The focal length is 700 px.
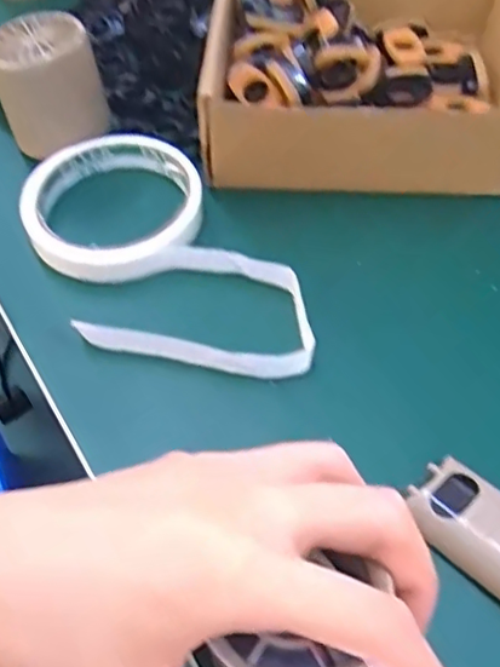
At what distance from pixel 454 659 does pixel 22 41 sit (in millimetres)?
355

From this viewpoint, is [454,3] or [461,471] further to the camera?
[454,3]

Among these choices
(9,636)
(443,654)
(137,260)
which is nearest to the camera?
(9,636)

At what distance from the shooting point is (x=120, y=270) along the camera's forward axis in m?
0.346

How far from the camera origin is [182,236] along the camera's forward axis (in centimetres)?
34.7

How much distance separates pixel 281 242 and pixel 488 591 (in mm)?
208

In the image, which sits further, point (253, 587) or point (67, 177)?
point (67, 177)

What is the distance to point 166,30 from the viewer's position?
43.7 cm

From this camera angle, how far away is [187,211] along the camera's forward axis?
35.3 centimetres

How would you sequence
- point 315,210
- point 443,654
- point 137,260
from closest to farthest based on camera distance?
point 443,654
point 137,260
point 315,210

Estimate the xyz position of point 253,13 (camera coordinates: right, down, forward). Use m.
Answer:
(0.001, -0.182, 0.408)

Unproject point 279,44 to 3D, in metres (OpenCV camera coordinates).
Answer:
(0.016, -0.161, 0.399)

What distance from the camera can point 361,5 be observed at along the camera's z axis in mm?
436

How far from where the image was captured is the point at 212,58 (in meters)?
0.358

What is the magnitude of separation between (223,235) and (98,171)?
0.261 ft

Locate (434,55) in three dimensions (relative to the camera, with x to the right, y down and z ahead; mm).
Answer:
(108, -164, 428)

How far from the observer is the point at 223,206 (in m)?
0.392

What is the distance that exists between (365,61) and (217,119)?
105 mm

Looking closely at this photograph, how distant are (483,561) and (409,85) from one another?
264 millimetres

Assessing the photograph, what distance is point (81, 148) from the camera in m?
0.384

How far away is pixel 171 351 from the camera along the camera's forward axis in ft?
1.050

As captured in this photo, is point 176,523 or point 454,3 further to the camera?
point 454,3

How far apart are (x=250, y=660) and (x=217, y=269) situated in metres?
0.198
